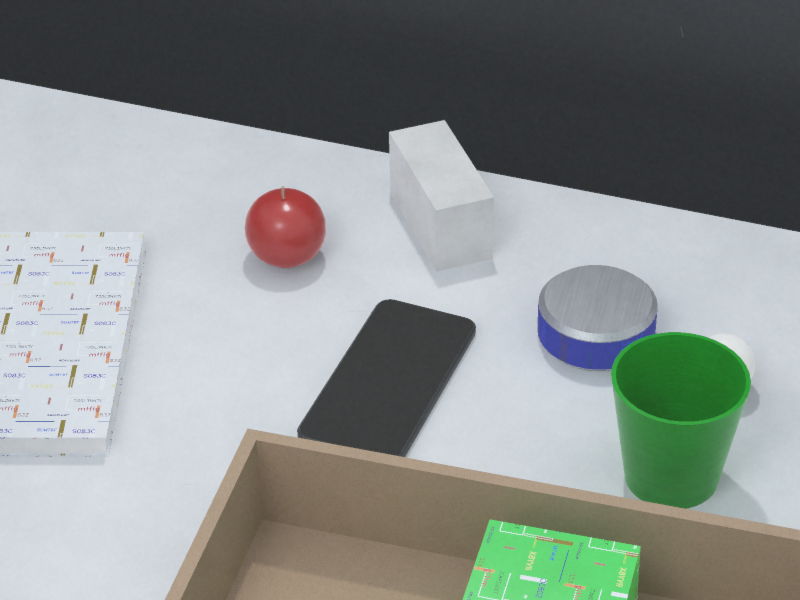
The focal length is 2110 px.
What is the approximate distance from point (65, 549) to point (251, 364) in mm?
212

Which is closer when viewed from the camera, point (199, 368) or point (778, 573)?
point (778, 573)

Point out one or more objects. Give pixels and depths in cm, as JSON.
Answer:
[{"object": "block", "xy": [441, 195], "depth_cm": 156.7}, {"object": "cup", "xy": [682, 394], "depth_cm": 141.7}]

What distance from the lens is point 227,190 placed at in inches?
65.82

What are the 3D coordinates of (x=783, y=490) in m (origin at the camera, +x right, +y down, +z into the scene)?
(0.255, 0.127, 1.407)

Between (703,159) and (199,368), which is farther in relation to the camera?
(703,159)

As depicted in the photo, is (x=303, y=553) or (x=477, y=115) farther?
(x=477, y=115)

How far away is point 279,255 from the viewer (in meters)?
1.566

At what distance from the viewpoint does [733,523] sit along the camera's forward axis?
128.1 cm

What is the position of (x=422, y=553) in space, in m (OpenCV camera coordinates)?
(0.015, 0.164, 1.363)

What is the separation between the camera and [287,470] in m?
1.352

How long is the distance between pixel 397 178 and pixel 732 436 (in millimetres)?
392

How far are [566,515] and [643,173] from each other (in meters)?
0.568

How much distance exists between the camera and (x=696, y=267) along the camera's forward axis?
159.0cm

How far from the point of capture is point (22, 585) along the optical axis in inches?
53.17

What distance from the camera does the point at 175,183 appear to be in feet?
5.511

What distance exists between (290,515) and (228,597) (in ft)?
0.241

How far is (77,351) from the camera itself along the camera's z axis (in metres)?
1.498
